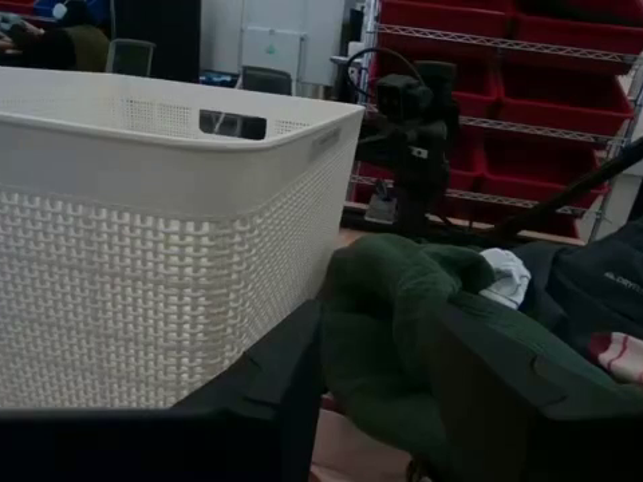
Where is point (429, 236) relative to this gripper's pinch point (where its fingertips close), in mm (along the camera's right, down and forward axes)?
(174, -28, 639)

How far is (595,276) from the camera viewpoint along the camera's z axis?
1.234ft

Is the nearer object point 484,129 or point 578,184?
point 578,184

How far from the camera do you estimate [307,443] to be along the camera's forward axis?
0.267 ft

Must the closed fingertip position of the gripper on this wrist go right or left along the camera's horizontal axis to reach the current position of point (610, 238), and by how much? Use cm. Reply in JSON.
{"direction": "right", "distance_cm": 26.1}

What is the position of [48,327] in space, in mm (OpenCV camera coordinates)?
(-106, 34, 170)

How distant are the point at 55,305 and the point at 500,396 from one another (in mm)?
162

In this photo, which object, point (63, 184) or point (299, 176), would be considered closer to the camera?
point (63, 184)

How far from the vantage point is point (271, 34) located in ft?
11.966

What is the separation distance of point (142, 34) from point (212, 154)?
3.443 m

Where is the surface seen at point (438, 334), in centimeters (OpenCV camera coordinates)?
(2.6, 2.0, 9.3)

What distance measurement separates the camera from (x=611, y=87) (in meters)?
1.932

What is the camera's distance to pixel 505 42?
184.2 centimetres

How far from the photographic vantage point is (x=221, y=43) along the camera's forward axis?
12.313 ft

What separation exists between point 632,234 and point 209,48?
3.988 meters

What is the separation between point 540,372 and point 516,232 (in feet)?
2.445

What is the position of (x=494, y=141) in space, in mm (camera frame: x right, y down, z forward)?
(871, -500, 2143)

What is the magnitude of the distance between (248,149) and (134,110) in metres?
0.428

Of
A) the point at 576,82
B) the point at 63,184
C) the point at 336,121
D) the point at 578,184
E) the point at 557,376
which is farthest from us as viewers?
the point at 576,82

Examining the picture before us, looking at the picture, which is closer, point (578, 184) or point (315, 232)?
point (315, 232)

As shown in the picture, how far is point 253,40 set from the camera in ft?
12.106

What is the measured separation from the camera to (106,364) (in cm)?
17.3

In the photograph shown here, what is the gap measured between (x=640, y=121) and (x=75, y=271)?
8.116 ft

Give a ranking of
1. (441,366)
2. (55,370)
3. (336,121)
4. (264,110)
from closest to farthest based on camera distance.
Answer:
1. (441,366)
2. (55,370)
3. (336,121)
4. (264,110)

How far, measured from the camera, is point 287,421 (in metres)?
0.062

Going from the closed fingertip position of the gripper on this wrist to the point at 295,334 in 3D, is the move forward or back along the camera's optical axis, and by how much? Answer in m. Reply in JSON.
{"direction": "back", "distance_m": 0.025}

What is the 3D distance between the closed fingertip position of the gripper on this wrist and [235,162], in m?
0.068
